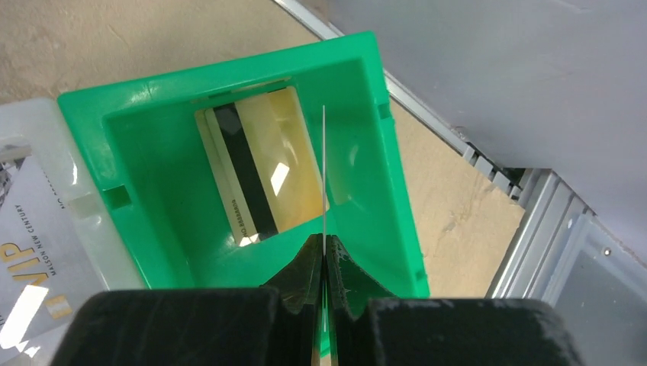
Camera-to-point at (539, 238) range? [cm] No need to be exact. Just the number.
33
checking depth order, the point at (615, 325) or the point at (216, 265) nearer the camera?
point at (216, 265)
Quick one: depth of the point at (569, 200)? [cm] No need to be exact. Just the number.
34
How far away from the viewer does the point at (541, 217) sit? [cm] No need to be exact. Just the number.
33
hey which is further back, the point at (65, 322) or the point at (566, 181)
point at (566, 181)
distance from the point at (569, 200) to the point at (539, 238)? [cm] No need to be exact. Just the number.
5
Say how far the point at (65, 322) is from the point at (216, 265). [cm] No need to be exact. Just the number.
8
